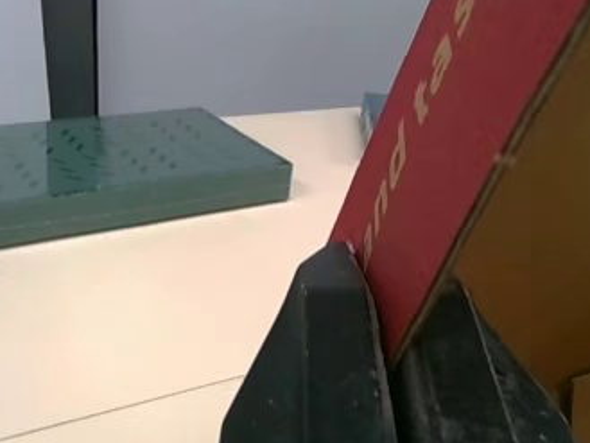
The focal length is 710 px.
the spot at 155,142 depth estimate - 550 millimetres
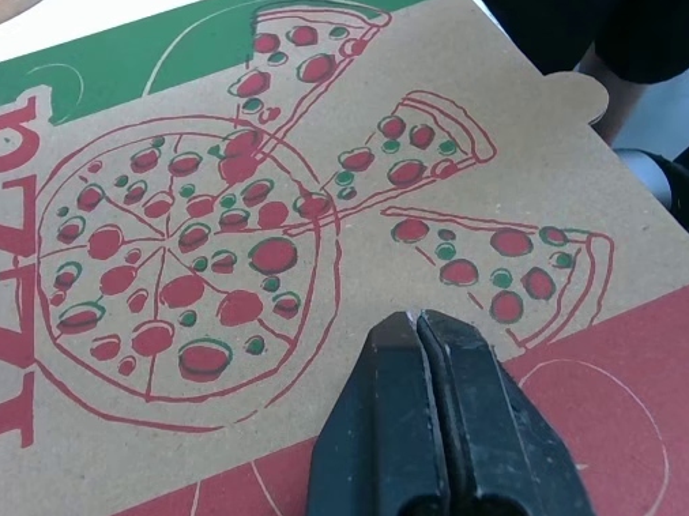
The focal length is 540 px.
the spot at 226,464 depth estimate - 94 millimetres
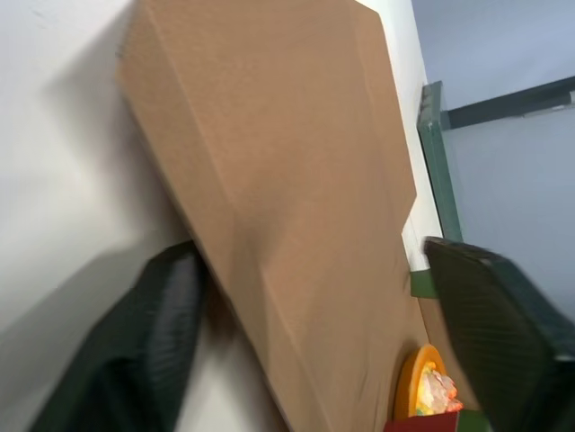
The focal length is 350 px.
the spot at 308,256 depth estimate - 137 millimetres
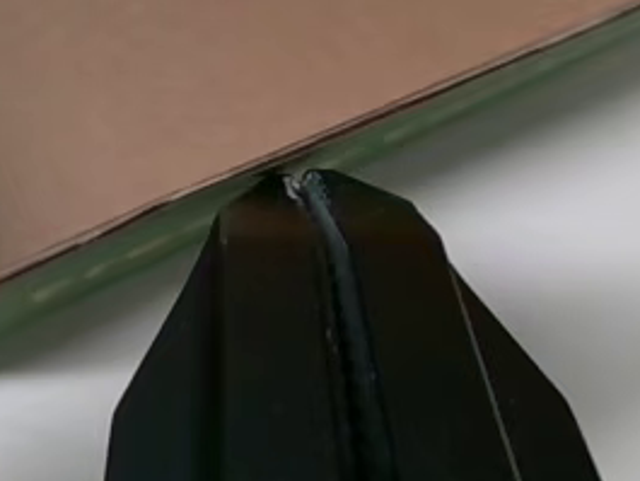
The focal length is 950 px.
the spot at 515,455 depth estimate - 66 millimetres
